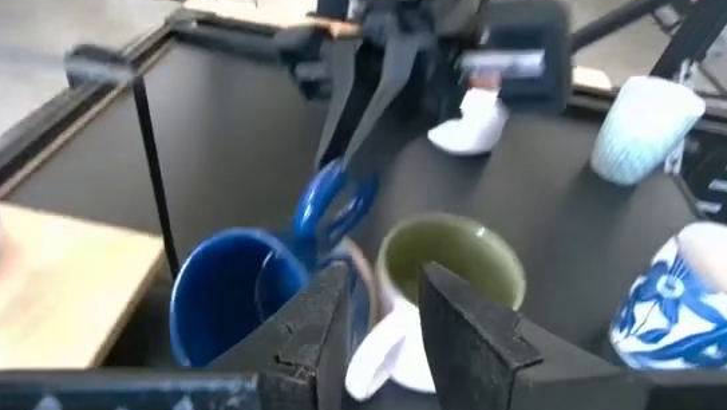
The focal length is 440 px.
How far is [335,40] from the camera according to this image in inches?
10.16

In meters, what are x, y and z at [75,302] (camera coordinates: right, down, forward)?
(-0.190, 0.064, 0.276)

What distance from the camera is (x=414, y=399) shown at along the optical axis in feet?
1.016

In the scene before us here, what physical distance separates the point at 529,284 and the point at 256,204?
0.882 feet

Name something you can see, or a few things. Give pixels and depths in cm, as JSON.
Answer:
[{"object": "black frame post", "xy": [154, 160], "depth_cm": 27.6}]

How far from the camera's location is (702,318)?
299 millimetres

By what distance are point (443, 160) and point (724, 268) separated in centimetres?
28.7

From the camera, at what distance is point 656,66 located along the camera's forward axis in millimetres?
620

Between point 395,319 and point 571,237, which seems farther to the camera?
point 571,237

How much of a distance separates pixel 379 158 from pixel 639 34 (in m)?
4.182

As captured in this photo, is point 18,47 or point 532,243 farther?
point 18,47

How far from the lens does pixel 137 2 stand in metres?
2.918

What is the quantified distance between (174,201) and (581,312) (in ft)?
1.271

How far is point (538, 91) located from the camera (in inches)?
8.97

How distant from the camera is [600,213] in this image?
49.8 centimetres

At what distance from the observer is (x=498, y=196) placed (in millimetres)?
493

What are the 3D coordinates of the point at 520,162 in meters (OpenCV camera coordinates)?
(0.194, -0.052, 0.547)

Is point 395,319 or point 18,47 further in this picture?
point 18,47
